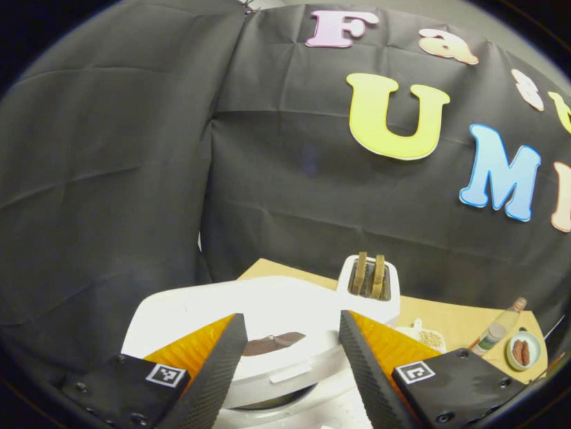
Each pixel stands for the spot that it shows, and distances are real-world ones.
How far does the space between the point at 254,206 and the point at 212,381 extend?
2.502ft

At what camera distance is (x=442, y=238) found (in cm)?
60.2

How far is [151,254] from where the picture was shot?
0.688 m

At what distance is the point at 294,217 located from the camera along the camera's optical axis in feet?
2.541

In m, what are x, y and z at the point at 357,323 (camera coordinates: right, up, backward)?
(0.049, -0.083, -0.126)

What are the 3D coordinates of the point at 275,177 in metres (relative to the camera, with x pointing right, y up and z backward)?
(-0.036, 0.148, -0.763)

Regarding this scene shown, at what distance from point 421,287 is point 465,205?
37.2 centimetres

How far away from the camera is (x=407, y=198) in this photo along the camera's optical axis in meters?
0.627

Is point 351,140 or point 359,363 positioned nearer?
point 359,363

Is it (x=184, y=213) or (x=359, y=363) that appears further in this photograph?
(x=184, y=213)

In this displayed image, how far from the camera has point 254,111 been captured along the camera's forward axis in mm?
729

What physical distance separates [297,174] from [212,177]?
36.0 centimetres

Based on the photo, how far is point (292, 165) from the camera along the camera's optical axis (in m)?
0.732

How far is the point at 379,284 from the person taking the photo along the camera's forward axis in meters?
0.397

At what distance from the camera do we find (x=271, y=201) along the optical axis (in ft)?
2.594

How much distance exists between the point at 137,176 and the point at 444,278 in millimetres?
1147
